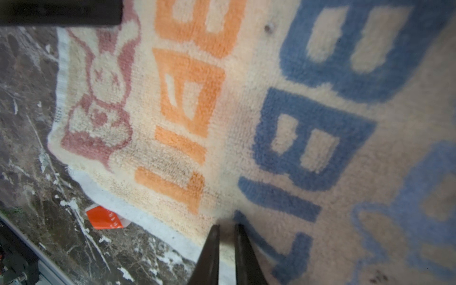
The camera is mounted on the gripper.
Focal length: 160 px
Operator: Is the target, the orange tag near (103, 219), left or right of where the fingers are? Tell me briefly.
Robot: With the gripper as reference, the orange tag near (103, 219) sits to the left.
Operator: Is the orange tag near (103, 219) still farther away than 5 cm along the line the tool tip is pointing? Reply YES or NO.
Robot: NO
